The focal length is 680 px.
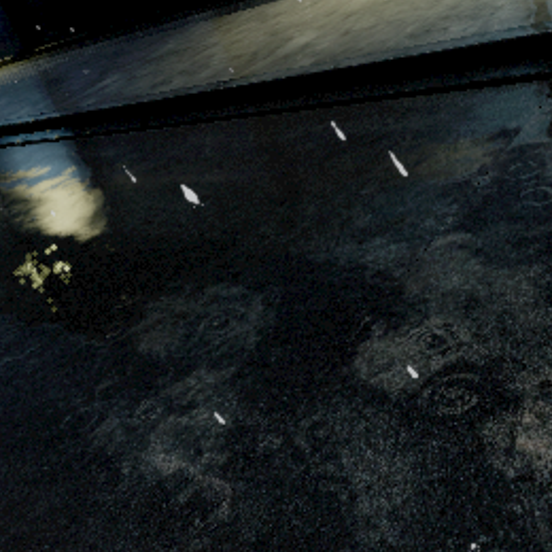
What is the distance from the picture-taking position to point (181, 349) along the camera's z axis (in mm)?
4204

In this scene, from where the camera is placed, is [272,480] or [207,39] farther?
[207,39]

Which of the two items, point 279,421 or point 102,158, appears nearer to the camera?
point 279,421

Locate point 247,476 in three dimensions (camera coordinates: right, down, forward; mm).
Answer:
(-133, 915, 3068)

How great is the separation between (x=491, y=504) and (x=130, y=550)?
153 cm

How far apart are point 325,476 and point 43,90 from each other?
14234 millimetres

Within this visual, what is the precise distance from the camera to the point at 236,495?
2990 millimetres

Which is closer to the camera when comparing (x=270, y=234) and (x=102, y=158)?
(x=270, y=234)

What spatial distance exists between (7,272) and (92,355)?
247cm

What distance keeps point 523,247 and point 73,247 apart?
4228 millimetres

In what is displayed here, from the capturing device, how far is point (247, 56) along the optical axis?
10.1 m

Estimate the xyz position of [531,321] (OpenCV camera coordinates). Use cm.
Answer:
(123, 22, 332)

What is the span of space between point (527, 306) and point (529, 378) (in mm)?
540

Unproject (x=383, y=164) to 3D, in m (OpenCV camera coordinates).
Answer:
(0.87, -0.90, 5.59)

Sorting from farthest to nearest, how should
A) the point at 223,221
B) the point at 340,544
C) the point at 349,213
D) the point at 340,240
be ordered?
the point at 223,221 > the point at 349,213 > the point at 340,240 > the point at 340,544

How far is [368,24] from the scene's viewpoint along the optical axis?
9.06 metres

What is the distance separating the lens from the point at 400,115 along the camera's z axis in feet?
21.1

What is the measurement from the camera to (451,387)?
3120mm

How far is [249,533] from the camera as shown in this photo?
2.78 m

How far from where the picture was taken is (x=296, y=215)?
532 centimetres

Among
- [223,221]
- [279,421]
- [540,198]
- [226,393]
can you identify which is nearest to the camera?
[279,421]

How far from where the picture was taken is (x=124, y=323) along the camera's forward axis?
4759mm

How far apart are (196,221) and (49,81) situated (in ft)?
38.8
